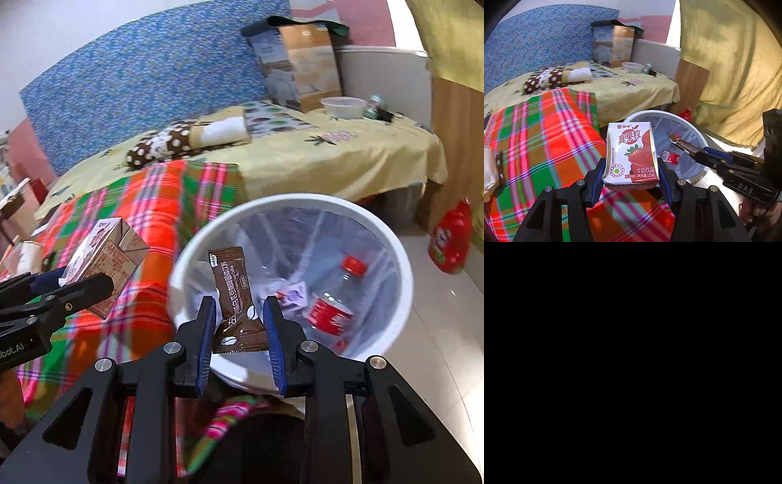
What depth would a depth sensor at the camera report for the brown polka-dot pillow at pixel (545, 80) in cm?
50.1 cm
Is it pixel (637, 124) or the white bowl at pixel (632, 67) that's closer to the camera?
Pixel (637, 124)
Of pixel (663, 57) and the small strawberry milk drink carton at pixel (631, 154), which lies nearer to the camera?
The small strawberry milk drink carton at pixel (631, 154)
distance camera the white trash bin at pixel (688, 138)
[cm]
33.6 cm
